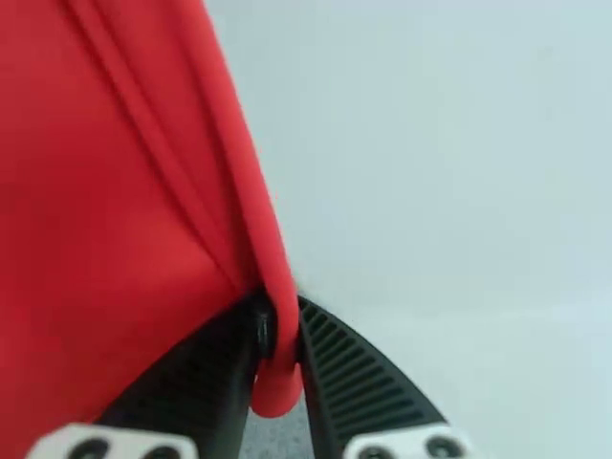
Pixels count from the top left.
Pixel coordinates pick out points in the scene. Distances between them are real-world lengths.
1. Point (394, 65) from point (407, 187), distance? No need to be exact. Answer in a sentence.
The direct distance between point (394, 65) and point (407, 187) works out to 3 in.
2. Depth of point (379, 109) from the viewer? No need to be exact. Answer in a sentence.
The depth at point (379, 109) is 9 in.
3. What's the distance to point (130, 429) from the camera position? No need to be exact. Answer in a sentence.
From the lens, point (130, 429) is about 3 in away.
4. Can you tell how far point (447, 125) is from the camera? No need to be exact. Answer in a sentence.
The z-distance from the camera to point (447, 125) is 9 in.
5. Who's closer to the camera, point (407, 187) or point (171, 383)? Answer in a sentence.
Looking at point (407, 187) and point (171, 383), what sits nearer the lens is point (171, 383).
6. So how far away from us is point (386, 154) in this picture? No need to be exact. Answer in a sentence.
In this image, the depth of point (386, 154) is roughly 9 in.
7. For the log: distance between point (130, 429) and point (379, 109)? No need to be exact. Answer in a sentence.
Going straight from point (130, 429) to point (379, 109) covers 8 in.
